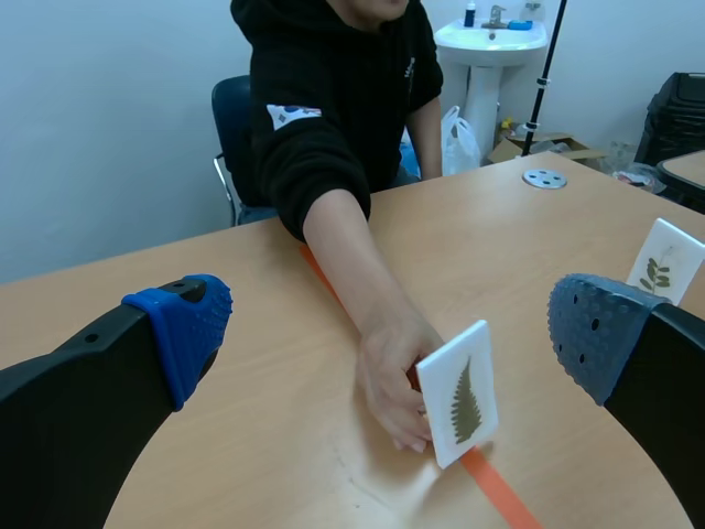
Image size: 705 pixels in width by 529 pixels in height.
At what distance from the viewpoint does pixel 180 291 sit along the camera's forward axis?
95 millimetres

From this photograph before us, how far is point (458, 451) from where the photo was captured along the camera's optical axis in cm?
32.7

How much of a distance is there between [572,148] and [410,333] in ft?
7.634

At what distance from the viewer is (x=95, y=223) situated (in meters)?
0.899

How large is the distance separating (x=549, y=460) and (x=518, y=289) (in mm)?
223

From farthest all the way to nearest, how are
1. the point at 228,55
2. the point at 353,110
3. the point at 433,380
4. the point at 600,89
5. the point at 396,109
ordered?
the point at 600,89 → the point at 228,55 → the point at 396,109 → the point at 353,110 → the point at 433,380

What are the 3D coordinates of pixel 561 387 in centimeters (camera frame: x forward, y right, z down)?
(40.6, 19.4, 10.7)

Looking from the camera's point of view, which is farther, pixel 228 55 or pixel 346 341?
pixel 228 55

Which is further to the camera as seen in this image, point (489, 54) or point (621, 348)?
point (489, 54)

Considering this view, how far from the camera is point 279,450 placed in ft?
1.165

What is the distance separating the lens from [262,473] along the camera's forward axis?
0.340m

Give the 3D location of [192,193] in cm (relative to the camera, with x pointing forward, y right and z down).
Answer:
(103.4, -39.1, -19.2)

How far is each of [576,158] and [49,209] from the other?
6.775 feet

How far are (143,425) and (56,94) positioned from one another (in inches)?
35.75

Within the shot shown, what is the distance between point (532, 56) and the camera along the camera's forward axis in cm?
223.3

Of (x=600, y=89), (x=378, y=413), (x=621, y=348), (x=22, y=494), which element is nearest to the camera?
(x=22, y=494)

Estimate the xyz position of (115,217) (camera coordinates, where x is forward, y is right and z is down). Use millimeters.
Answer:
(925, -517, -121)

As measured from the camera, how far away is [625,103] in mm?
2233

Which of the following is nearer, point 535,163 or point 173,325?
point 173,325

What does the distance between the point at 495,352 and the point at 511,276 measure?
0.140 m

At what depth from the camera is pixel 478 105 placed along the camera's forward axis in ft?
7.567

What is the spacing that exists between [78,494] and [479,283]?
0.505m

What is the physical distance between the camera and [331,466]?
344 mm
